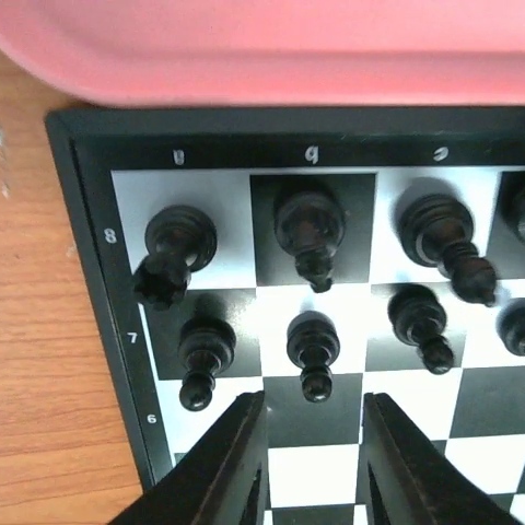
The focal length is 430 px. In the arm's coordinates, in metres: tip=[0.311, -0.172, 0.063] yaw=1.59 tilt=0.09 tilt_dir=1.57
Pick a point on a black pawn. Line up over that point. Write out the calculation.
Black pawn: pixel (313, 350)
Spot straight below the gripper: (310, 369)
Gap right in the image ≈ 0.002 m
Gap up in the image ≈ 0.001 m
Image right, in the arm's axes = (cos(yaw), sin(yaw)) = (cos(1.59), sin(1.59)) = (-0.019, 1.000)
Image up, in the arm's axes = (-sin(yaw), cos(yaw)) = (-1.000, -0.019)
Move = gap right × image right + gap up × image up = 0.002 × (-0.019, 1.000) + 0.001 × (-1.000, -0.019) = (-0.001, 0.002) m
Target = tip + move = (0.311, -0.172) + (-0.001, 0.002) = (0.310, -0.170) m
Length of the move = √((-0.001)² + 0.002²) = 0.002 m
Lined up before moving (within 0.02 m)? 0.002 < 0.02, so yes
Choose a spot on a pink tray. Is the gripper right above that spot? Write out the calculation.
Pink tray: pixel (350, 44)
Spot straight below the gripper: (310, 369)
Gap right in the image ≈ 0.013 m
Gap up in the image ≈ 0.077 m
Image right, in the arm's axes = (cos(yaw), sin(yaw)) = (cos(1.59), sin(1.59)) = (-0.019, 1.000)
Image up, in the arm's axes = (-sin(yaw), cos(yaw)) = (-1.000, -0.019)
Move = gap right × image right + gap up × image up = 0.013 × (-0.019, 1.000) + 0.077 × (-1.000, -0.019) = (-0.077, 0.012) m
Target = tip + move = (0.311, -0.172) + (-0.077, 0.012) = (0.234, -0.160) m
Length of the move = √((-0.077)² + 0.012²) = 0.078 m
Lined up (within 0.02 m)? 0.078 ≥ 0.02, so no
